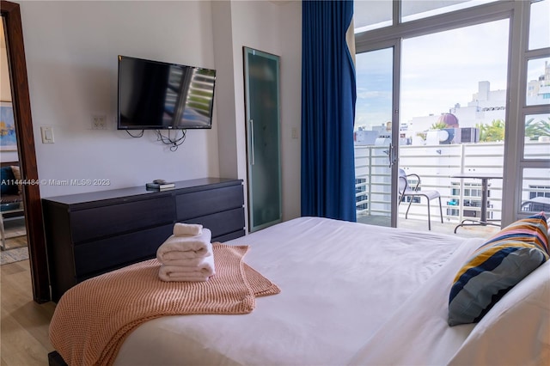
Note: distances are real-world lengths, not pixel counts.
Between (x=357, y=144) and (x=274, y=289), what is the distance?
284 cm

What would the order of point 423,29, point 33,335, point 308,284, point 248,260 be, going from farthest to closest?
point 423,29
point 33,335
point 248,260
point 308,284

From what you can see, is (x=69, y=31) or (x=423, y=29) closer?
(x=69, y=31)

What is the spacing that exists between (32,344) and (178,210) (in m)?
1.25

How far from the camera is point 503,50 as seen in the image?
151 inches

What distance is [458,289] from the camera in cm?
106

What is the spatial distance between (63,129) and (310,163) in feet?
7.85

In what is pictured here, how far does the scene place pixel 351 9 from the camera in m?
3.56

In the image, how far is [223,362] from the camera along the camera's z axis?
0.96m

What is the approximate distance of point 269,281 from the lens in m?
1.43

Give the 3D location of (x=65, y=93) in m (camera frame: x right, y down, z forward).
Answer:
(-1.59, -0.68, 2.68)

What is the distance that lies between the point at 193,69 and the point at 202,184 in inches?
40.2

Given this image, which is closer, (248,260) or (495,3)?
(248,260)

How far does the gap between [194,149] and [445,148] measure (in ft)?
12.0

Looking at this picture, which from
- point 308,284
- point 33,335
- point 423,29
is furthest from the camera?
point 423,29

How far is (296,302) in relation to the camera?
49.7 inches

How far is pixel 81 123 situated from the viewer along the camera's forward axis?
277 cm

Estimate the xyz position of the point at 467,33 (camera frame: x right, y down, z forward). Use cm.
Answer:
(222, -174, 409)

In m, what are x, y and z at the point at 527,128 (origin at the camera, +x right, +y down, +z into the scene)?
(2.10, -0.45, 2.94)

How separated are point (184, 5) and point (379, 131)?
7.67 ft

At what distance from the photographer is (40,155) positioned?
2557 mm

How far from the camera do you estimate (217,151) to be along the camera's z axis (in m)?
3.83
